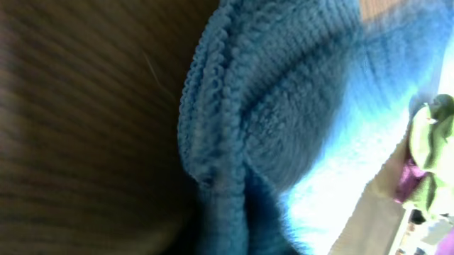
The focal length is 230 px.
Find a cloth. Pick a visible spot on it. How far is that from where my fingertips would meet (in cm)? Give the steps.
Where the fingertips would meet: at (226, 209), depth ≈ 9.5 cm
Cloth: at (430, 198), depth ≈ 47.2 cm
Ahead = object depth − fingertip depth = 47.2 − 9.5 = 37.7 cm
Right of the fingertips ≈ 41.9 cm
Down from the fingertips ≈ 11.3 cm
Total distance = √(ahead² + right² + down²) = √(37.7² + 41.9² + 11.3²) = 57.5 cm
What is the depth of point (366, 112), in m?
0.114
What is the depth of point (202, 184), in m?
0.073
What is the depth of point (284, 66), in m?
0.084
